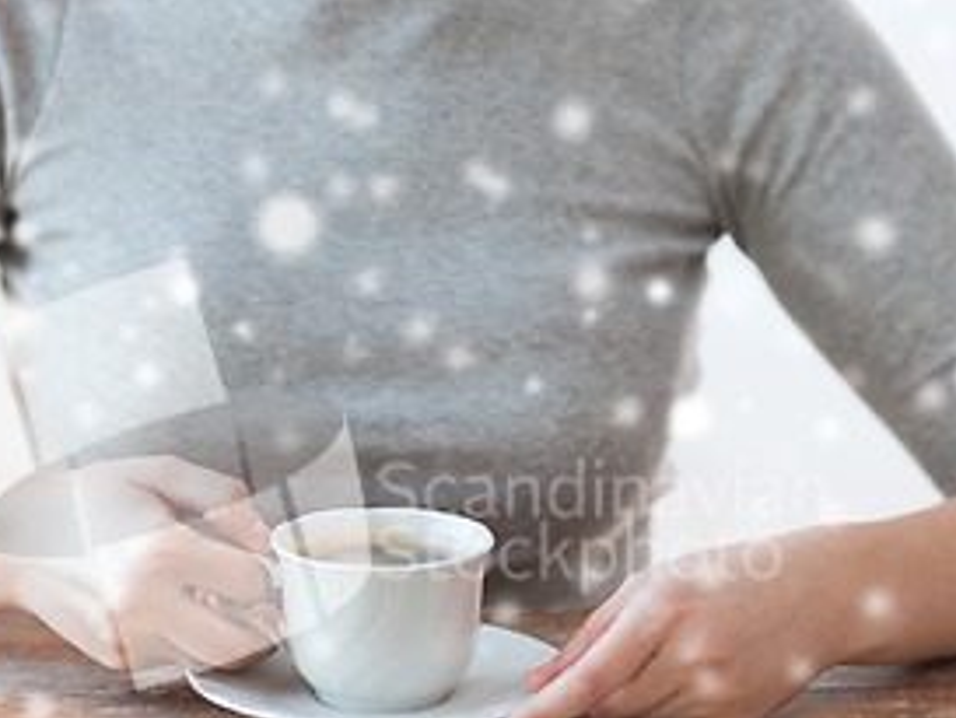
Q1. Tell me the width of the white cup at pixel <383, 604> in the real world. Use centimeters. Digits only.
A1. 8.6

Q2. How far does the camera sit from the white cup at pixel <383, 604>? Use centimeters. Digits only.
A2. 122.3

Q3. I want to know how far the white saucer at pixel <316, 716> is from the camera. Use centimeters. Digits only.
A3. 123.3

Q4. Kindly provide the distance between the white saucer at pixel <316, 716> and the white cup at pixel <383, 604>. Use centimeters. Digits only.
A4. 5.2

